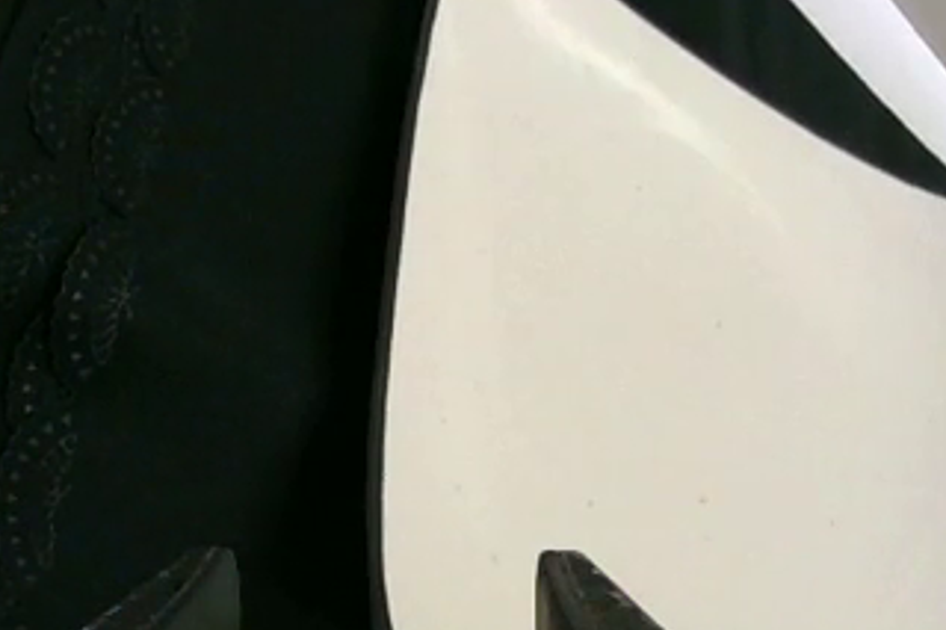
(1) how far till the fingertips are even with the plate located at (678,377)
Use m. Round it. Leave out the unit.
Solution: 0.14
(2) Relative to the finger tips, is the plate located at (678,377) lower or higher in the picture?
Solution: higher
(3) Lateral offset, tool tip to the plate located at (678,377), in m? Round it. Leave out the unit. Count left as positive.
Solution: -0.07
